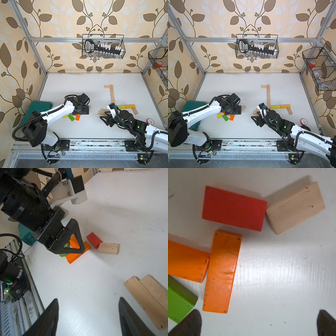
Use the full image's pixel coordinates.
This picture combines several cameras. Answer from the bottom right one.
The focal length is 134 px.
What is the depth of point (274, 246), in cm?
15.8
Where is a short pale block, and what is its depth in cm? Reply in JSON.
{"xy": [295, 208], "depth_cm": 13.7}
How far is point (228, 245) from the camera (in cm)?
13.8
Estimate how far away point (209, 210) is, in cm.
12.8
